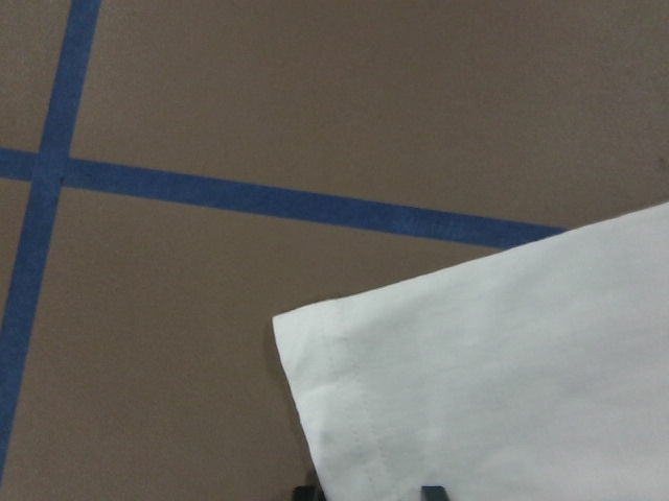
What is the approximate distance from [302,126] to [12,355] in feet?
0.39

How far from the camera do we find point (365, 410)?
154mm

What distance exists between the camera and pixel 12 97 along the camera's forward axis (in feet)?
0.54

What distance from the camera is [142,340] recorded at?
0.514 feet

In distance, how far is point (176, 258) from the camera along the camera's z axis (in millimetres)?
160

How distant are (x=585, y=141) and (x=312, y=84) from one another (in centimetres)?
9.6

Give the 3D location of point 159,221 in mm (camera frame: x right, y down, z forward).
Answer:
(-58, -10, 161)

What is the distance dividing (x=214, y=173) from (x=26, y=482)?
0.11 metres

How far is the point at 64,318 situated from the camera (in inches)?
6.18

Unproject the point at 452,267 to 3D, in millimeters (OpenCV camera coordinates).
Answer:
(39, 5, 161)

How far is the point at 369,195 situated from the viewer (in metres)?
0.16

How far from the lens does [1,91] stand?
16.5 centimetres

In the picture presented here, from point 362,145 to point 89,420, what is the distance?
0.412 feet

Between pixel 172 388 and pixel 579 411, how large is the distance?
13.0 centimetres

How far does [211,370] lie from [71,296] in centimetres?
5.2

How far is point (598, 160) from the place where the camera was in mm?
167

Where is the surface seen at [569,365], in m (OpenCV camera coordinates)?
(0.076, 0.036, 0.157)

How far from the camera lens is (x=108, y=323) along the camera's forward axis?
0.16 metres
